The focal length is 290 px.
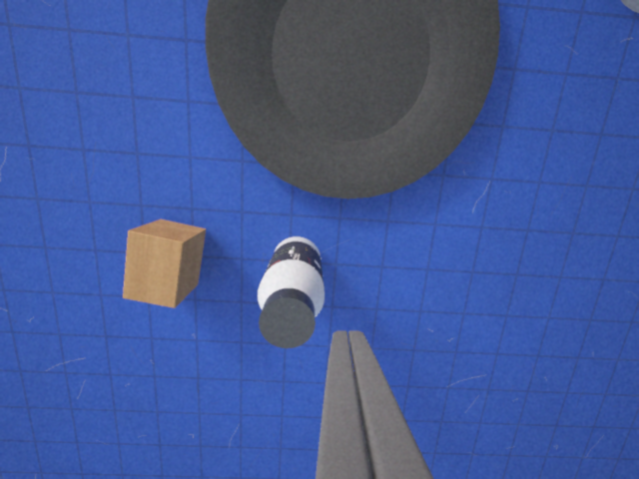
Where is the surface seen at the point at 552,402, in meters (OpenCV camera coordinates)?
(0.245, 0.171, 0.306)

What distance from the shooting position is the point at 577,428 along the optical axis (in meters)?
0.32

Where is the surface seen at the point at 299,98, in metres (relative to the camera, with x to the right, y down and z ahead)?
(-0.016, -0.109, 0.224)

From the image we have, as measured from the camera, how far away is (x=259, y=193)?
0.24m

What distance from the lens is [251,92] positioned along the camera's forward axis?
0.22 m

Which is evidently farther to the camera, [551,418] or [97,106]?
[551,418]

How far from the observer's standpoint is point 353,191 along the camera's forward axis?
0.757 feet

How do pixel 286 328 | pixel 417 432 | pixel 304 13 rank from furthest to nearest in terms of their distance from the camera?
pixel 417 432, pixel 304 13, pixel 286 328

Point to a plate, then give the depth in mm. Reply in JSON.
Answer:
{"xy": [351, 85], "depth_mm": 223}

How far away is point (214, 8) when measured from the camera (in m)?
0.20

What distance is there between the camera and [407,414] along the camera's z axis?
0.998ft

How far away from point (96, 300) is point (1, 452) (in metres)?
0.21

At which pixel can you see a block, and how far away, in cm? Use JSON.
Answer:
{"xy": [163, 262], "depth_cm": 20.9}

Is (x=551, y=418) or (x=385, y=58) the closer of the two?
(x=385, y=58)

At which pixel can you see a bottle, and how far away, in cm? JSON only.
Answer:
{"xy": [291, 293], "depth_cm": 15.6}

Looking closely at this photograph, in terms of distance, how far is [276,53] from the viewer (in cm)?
21.6

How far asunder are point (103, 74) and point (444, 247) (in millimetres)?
309

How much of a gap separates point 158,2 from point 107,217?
169 mm

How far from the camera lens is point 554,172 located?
9.74 inches

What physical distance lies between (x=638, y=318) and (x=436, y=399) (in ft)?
0.69
